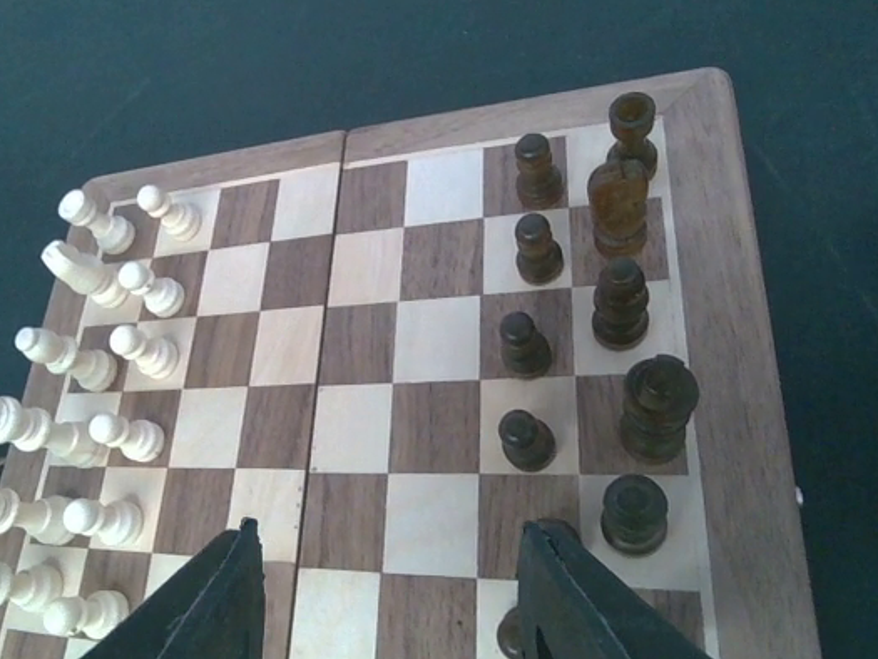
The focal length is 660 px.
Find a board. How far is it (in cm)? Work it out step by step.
Location: (380, 485)
Endpoints: (135, 497), (780, 398)
Size in pixels = √((780 - 135)² + (497 - 398)²) = 653 px
True size ≈ 21.5 cm
Depth = focal length · true size / size in pixels = 660 · 21.5 / 653 = 21.7 cm
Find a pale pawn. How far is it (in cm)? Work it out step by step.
Location: (183, 221)
Endpoints: (137, 197), (199, 230)
Size in pixels = √((199 - 137)² + (230 - 197)²) = 70 px
True size ≈ 2.9 cm
Depth = focal length · true size / size in pixels = 660 · 2.9 / 70 = 27.3 cm
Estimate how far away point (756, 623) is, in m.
0.164
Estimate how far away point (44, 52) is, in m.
0.429
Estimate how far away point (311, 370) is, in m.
0.236
